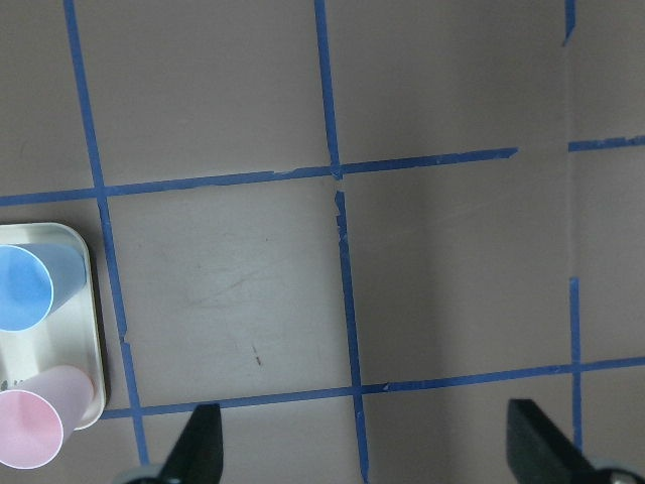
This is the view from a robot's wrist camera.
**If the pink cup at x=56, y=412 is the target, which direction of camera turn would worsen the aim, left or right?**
Right.

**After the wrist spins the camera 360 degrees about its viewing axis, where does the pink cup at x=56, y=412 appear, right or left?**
Left.

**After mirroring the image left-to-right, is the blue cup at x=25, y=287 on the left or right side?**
Right.

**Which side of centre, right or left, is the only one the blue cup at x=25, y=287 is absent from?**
Right.

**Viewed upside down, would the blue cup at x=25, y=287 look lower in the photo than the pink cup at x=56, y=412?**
Yes.

